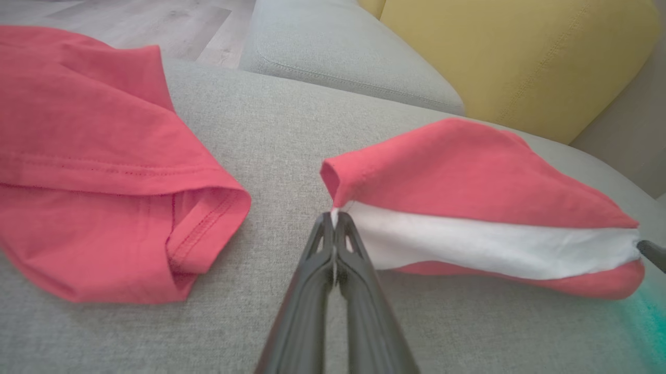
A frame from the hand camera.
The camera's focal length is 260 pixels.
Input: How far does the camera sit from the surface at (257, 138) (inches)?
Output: The depth is 8.8 in.
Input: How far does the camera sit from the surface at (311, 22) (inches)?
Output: The depth is 26.1 in.
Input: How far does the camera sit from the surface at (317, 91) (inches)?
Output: The depth is 13.3 in.
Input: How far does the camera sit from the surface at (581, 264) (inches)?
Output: The depth is 6.3 in.
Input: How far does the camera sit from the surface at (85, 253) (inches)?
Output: The depth is 4.6 in.
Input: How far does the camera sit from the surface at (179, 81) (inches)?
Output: The depth is 10.4 in.
